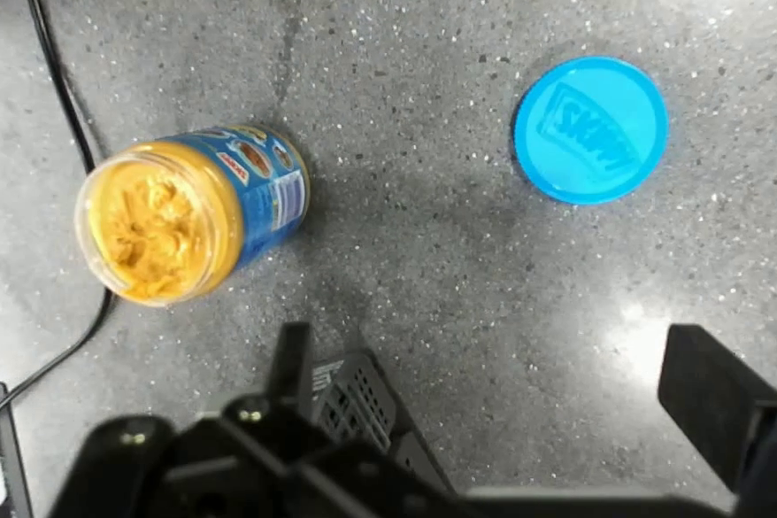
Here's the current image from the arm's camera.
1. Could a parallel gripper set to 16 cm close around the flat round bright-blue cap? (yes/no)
yes
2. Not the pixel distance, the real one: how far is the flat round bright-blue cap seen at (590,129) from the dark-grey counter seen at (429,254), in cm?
11 cm
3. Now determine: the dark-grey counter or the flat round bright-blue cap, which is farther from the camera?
the dark-grey counter
